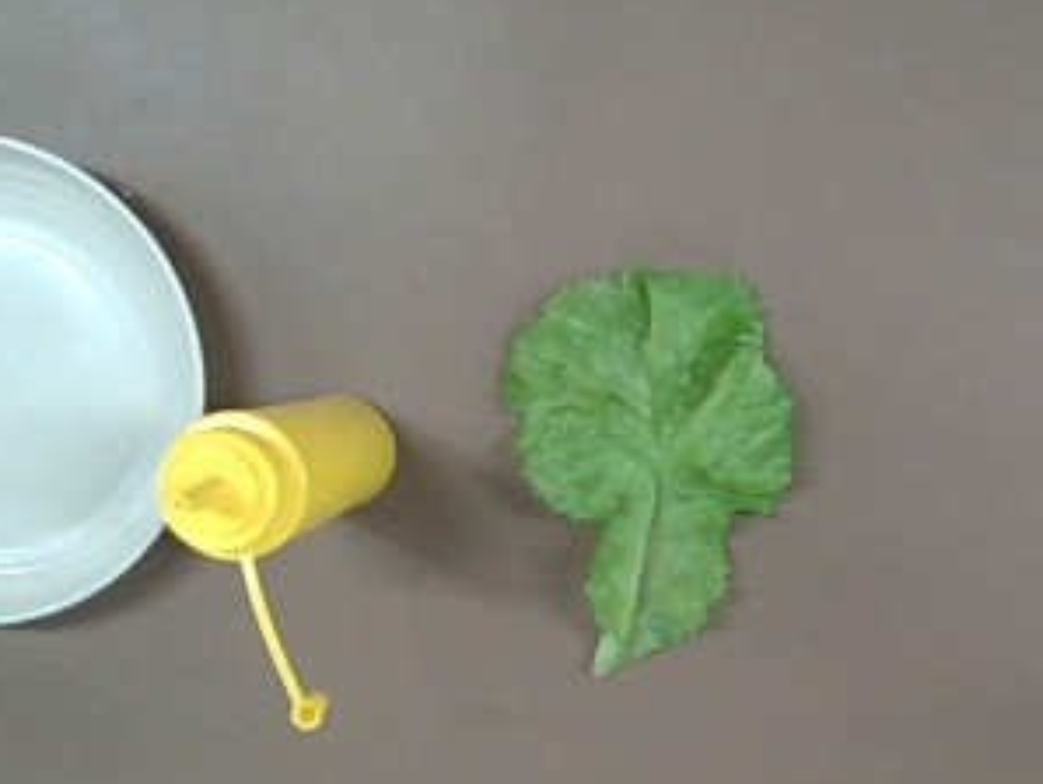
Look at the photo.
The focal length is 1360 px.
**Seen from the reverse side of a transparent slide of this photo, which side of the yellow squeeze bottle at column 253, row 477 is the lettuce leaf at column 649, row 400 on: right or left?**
Left

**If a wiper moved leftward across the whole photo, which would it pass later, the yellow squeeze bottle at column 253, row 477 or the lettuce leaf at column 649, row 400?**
The yellow squeeze bottle

